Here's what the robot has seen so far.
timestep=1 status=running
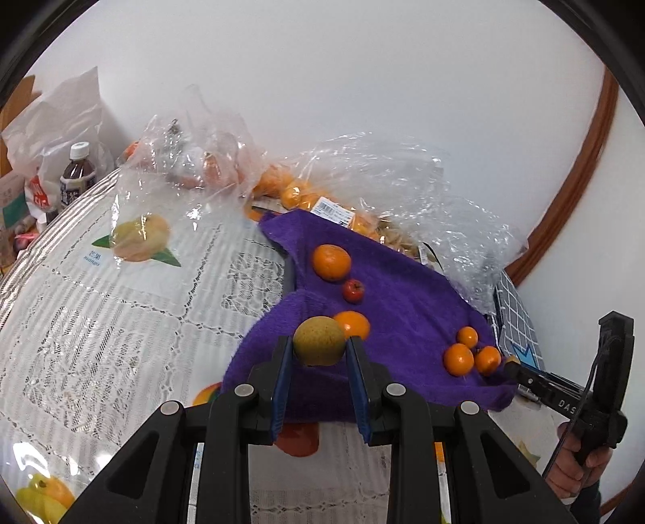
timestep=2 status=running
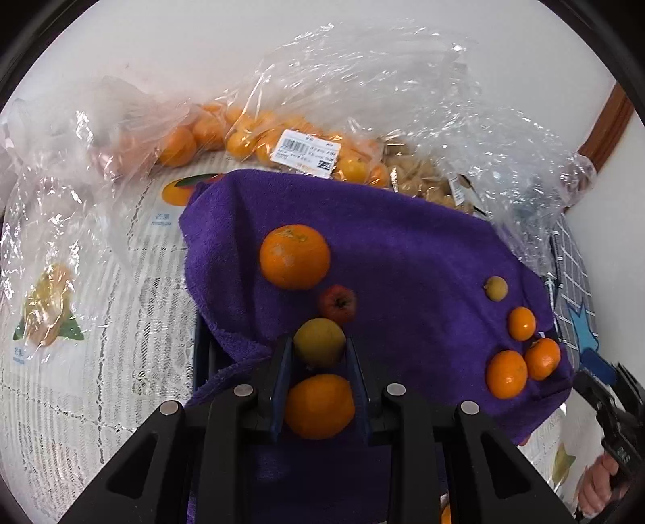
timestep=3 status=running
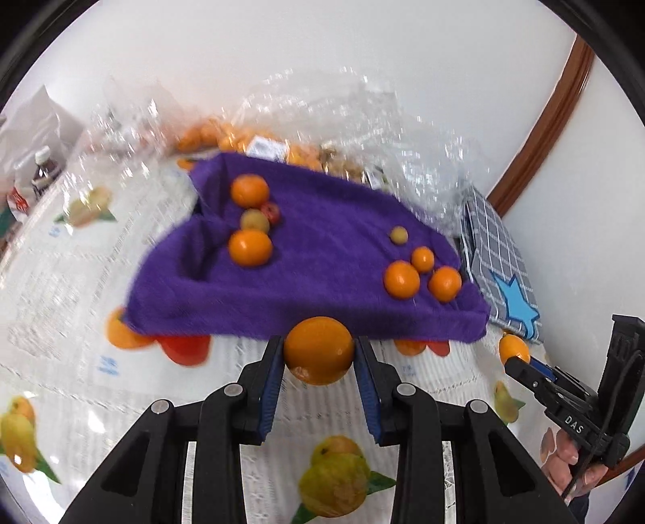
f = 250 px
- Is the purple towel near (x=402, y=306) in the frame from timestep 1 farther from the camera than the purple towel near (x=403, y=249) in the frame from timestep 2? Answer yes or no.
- Yes.
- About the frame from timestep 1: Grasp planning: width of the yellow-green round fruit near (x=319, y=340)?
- Around 0.026 m.
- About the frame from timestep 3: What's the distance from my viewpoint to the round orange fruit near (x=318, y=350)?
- Around 0.109 m.
